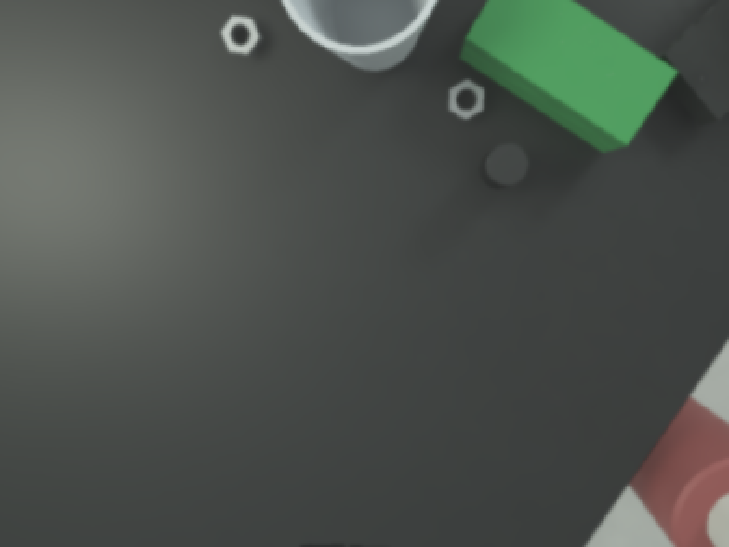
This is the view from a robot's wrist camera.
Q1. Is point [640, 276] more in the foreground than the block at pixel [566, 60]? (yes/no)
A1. no

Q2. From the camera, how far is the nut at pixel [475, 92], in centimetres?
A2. 38.6 centimetres

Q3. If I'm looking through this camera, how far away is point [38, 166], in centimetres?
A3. 42.4 centimetres

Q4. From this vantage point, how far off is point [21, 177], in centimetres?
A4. 42.6 centimetres

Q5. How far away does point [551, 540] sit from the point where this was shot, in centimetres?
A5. 42.0 centimetres

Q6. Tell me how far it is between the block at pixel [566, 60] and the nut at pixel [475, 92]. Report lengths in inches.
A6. 2.3 inches

